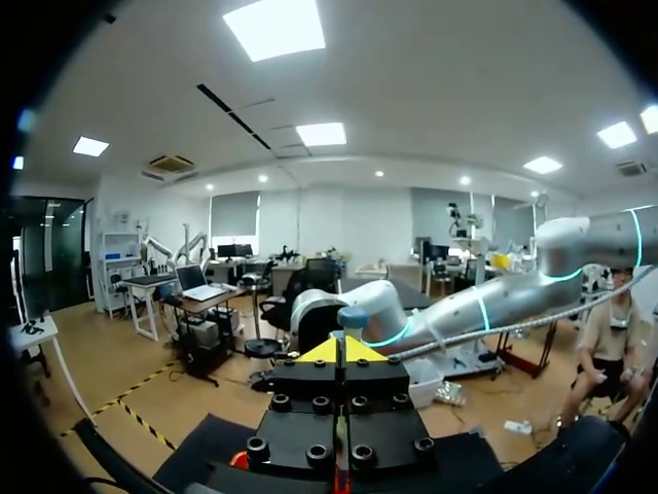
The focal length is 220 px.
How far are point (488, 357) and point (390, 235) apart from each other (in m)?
3.686

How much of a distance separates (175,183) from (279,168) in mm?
2343

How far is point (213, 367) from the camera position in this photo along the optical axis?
167.0cm

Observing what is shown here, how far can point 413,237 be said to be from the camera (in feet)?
16.189

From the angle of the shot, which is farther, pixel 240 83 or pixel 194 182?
pixel 194 182

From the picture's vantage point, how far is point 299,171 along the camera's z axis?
12.496ft

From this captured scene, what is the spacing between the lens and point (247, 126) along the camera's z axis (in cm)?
213.2

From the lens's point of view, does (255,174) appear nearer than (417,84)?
No

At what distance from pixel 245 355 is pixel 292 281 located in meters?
0.985

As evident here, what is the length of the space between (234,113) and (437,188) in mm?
4595

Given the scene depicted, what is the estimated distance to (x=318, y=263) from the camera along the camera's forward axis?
10.151 ft

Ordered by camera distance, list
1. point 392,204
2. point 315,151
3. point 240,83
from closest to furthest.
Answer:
point 240,83, point 315,151, point 392,204

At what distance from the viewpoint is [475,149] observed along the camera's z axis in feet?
8.256

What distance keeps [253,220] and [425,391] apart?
5188mm

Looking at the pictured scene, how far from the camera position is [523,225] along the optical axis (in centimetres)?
444.7

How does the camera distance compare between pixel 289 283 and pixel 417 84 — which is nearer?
pixel 417 84

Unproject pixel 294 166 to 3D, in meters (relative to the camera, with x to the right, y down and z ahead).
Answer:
(-0.779, -1.581, 3.502)

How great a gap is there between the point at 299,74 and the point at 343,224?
377.5 centimetres

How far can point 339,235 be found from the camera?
193.12 inches

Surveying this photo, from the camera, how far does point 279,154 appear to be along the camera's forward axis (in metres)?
3.193

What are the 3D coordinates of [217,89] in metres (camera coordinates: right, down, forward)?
(-1.109, -1.530, 1.298)

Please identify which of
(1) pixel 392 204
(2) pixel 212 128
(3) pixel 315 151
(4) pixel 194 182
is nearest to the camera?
(2) pixel 212 128

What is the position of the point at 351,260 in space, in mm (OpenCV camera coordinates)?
(267, 80, 5016)
